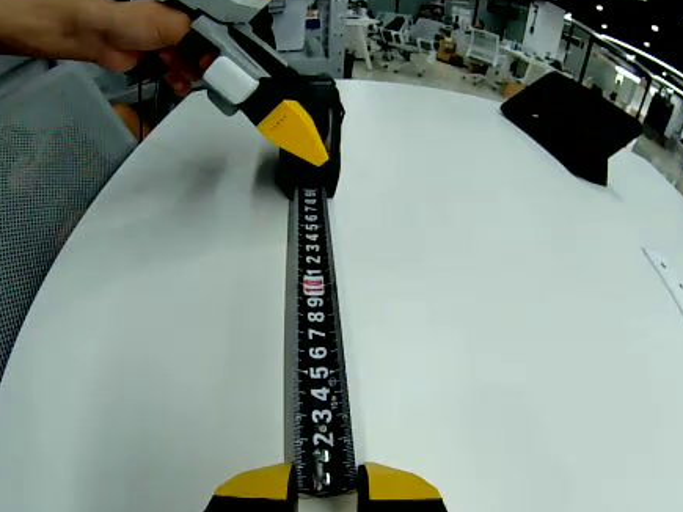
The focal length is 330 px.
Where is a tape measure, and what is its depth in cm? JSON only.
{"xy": [319, 394], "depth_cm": 13.1}
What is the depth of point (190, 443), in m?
0.132
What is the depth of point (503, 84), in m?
3.148
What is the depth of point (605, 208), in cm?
29.6
